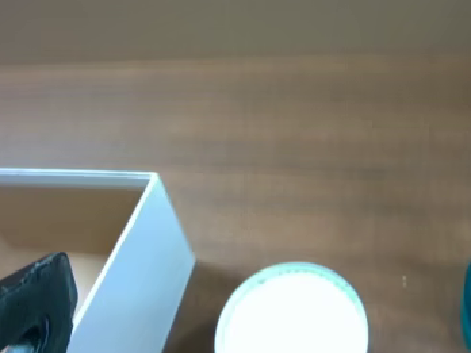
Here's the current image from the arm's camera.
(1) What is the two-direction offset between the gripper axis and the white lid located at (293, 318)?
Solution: Left: 0.2 centimeters, down: 12.3 centimeters.
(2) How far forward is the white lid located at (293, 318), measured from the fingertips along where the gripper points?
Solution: Approx. 9.4 centimeters.
